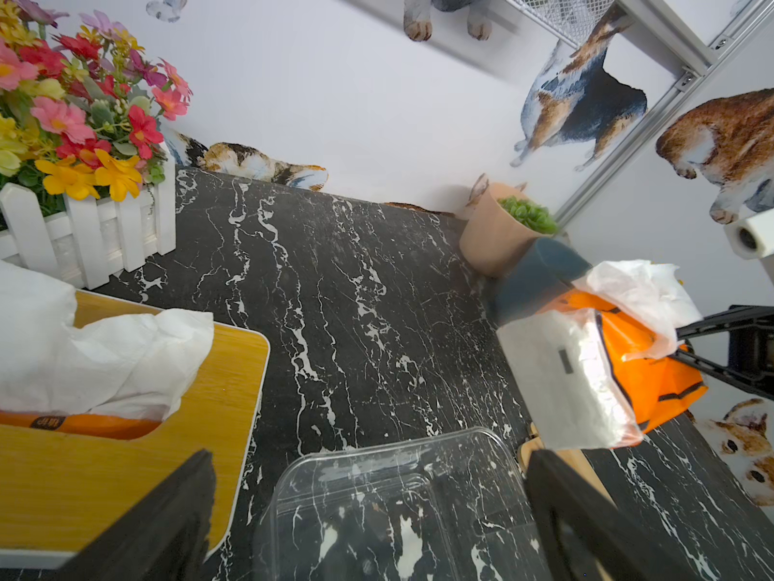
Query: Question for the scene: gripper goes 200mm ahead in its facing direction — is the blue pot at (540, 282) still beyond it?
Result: Yes.
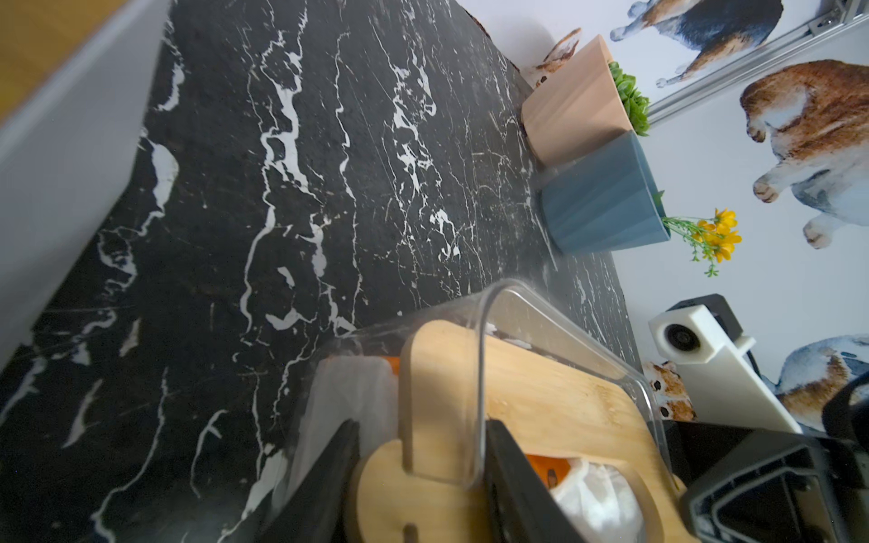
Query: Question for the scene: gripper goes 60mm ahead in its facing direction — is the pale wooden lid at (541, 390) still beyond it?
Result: No.
